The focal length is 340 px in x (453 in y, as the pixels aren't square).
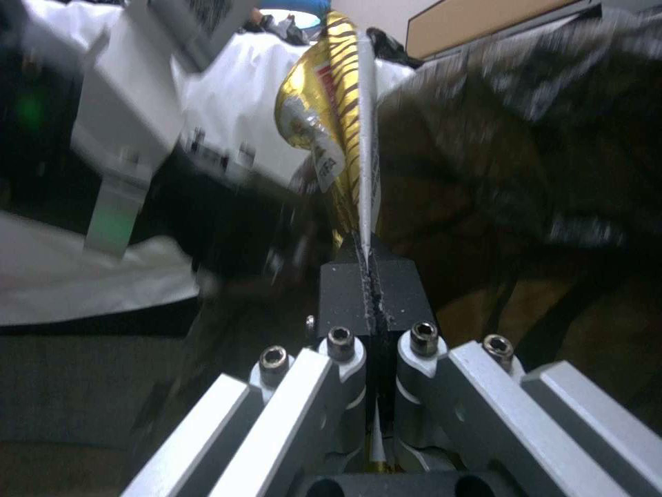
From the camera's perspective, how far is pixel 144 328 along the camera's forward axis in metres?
0.441

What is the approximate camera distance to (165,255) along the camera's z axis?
0.430 metres

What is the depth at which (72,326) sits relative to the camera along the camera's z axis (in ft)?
1.393

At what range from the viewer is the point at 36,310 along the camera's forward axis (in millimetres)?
412

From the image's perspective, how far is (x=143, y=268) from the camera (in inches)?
16.87

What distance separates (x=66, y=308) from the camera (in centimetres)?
41.8

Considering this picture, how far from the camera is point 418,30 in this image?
1.915 meters

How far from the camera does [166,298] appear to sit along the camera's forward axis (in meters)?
0.437

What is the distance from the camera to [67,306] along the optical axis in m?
0.418
